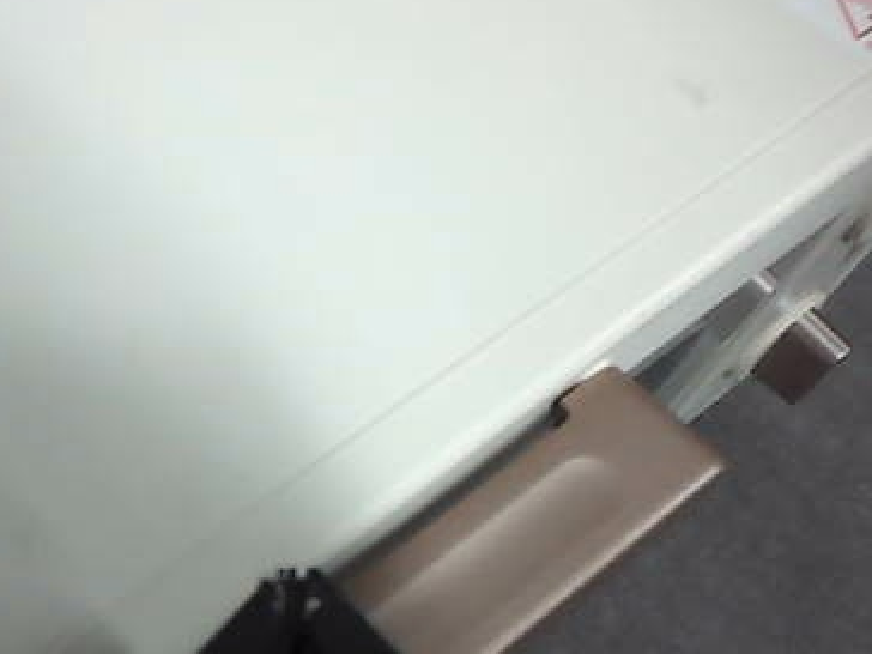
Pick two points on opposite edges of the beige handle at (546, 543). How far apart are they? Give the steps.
Actual size ≈ 2.2 cm
Edge pixels: (488, 474), (582, 586)
Apparent size = √((582 - 488)² + (586 - 474)²) = 146 px
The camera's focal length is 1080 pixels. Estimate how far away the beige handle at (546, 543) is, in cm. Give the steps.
Distance from the camera = focal length · actual size / apparent size = 1080 · 2.2 / 146 = 16.3 cm
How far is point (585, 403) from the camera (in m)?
0.178
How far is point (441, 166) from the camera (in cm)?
19.1
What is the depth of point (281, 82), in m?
0.199
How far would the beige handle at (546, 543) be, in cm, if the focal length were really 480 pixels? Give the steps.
Distance from the camera = focal length · actual size / apparent size = 480 · 2.2 / 146 = 7.2 cm
